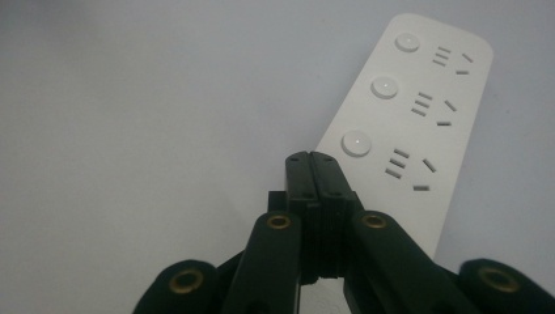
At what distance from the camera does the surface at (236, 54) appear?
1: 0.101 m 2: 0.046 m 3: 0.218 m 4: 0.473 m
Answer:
3
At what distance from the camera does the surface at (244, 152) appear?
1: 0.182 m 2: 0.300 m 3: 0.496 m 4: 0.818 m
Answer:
1
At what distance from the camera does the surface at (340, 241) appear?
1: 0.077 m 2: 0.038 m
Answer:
1
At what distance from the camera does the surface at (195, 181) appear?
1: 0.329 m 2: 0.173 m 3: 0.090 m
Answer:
2
